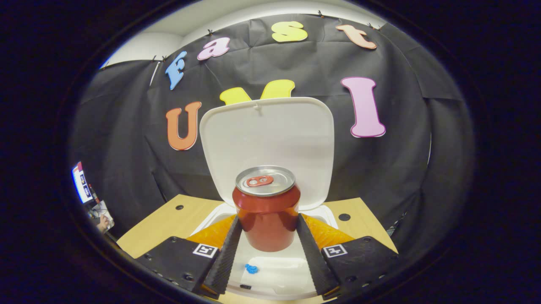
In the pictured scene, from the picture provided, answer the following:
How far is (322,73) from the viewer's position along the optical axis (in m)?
0.44

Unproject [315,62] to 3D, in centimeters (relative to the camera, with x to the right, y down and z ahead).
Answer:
(19.2, -47.6, 43.4)

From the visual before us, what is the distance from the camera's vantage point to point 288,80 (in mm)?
483

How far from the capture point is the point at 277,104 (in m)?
0.16

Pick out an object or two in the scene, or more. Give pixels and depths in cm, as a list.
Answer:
- red pop can [266,207]: 9.3 cm

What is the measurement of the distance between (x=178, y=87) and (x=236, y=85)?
0.45 meters

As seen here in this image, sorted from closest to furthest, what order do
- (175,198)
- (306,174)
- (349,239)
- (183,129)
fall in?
(349,239) → (306,174) → (183,129) → (175,198)

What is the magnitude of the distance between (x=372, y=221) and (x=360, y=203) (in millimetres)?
153

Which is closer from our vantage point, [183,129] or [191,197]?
[183,129]

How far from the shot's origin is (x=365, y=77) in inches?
14.69

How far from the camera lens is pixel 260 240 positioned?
110 mm

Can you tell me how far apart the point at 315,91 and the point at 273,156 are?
0.45 m

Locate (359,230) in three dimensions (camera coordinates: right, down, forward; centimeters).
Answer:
(34.0, 32.9, 36.5)

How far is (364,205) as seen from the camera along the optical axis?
50.3cm

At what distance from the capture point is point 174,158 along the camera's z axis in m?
0.69

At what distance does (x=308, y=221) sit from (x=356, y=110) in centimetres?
52.0

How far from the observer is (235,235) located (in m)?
0.10

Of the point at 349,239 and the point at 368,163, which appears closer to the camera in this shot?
the point at 349,239
